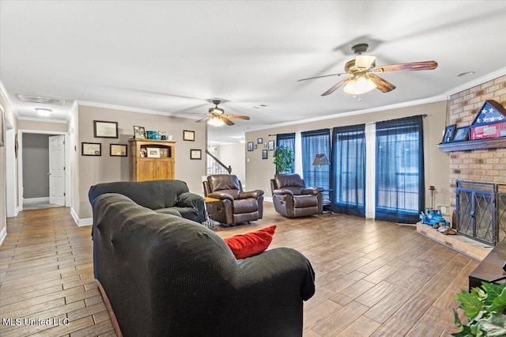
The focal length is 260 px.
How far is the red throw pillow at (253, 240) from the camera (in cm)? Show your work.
Edges: (224, 241), (276, 227)
Physical size ≈ 27.5 cm
Size in pixels = √((276 - 224)² + (241 - 227)²) = 54 px
Depth = focal length · physical size / size in pixels = 260 · 27.5 / 54 = 132.4 cm
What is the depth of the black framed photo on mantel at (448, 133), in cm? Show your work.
Edges: (452, 124), (446, 143)
Physical size ≈ 31.9 cm
Size in pixels = √((452 - 446)² + (143 - 124)²) = 20 px
Depth = focal length · physical size / size in pixels = 260 · 31.9 / 20 = 414.7 cm
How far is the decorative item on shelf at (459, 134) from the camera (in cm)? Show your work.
Edges: (453, 136), (469, 136)
Physical size ≈ 23.4 cm
Size in pixels = 469 - 453 = 16 px
Depth = focal length · physical size / size in pixels = 260 · 23.4 / 16 = 380.2 cm
